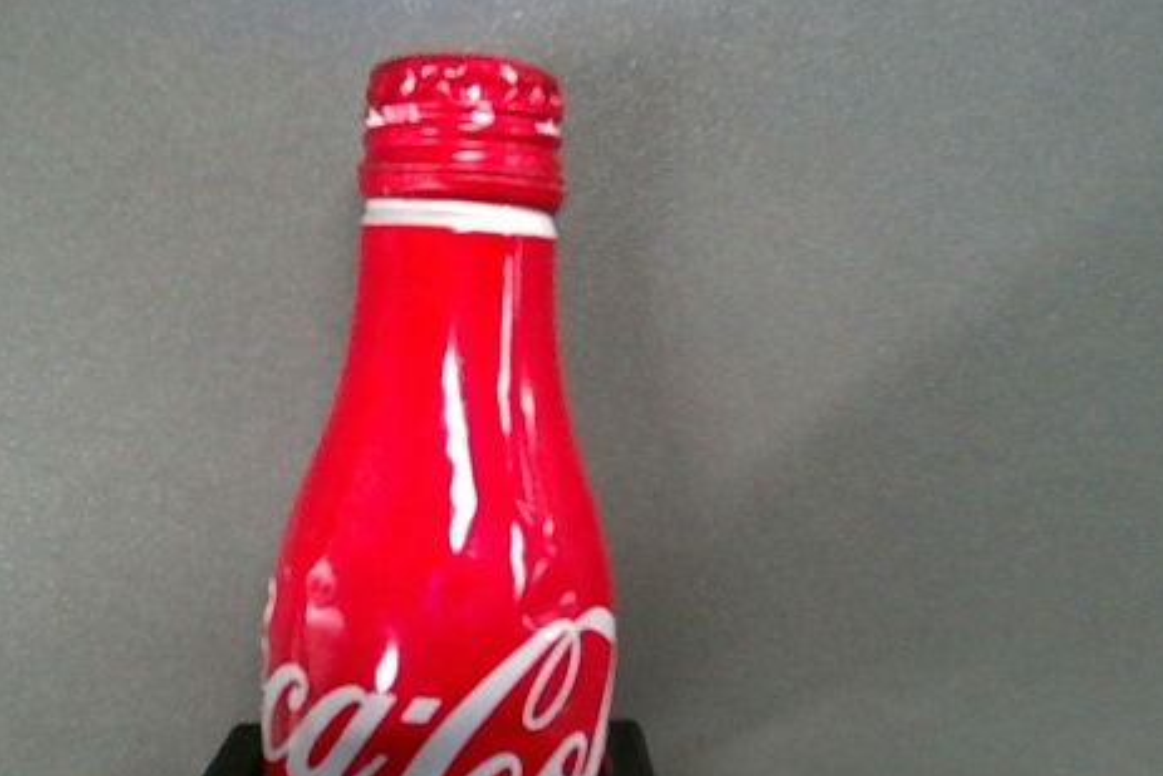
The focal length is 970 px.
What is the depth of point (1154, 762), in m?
0.173
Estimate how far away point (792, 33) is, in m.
0.155
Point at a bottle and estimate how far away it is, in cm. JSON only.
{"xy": [440, 631], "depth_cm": 11.4}
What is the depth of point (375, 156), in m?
0.122
